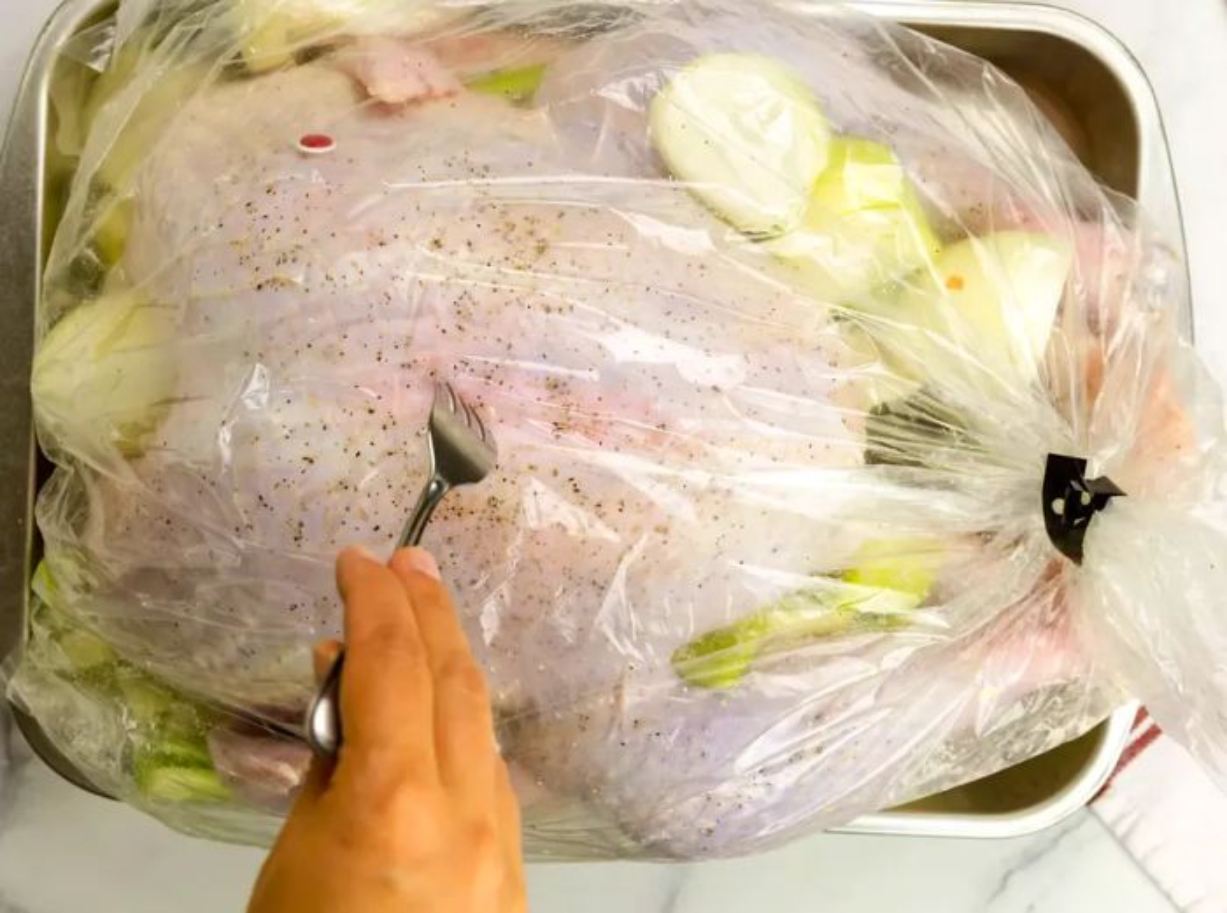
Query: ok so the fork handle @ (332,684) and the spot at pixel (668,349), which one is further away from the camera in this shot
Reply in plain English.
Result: Measured from the camera, the farther of the fork handle @ (332,684) and the spot at pixel (668,349) is the spot at pixel (668,349).
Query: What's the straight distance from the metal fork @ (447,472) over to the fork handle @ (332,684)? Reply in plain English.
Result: The 3D distance between the metal fork @ (447,472) and the fork handle @ (332,684) comes to 13.0 cm.
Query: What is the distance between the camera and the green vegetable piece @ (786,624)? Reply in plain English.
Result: The camera's distance to the green vegetable piece @ (786,624) comes out to 66.6 cm.
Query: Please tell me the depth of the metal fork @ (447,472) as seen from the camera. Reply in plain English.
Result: The depth of the metal fork @ (447,472) is 62.5 cm.
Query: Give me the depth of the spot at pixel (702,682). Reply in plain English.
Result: As far as I can tell, the spot at pixel (702,682) is 66.5 cm from the camera.
